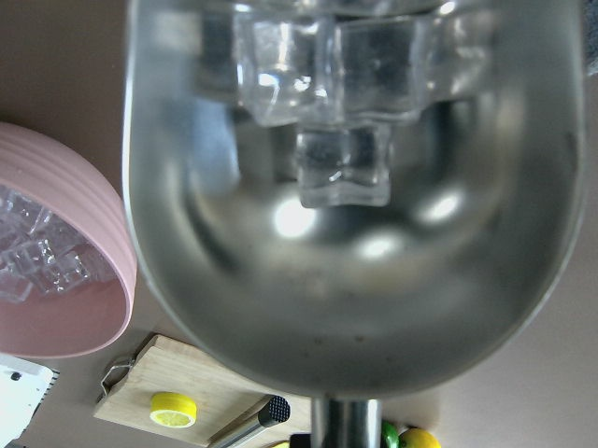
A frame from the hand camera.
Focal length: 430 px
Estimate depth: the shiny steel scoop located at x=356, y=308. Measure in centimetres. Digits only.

9.6

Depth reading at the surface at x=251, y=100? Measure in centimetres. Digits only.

11.3

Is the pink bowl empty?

No, there are clear cubes in it.

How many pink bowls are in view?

Just one

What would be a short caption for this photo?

Clear ice cubes in a metal scoop

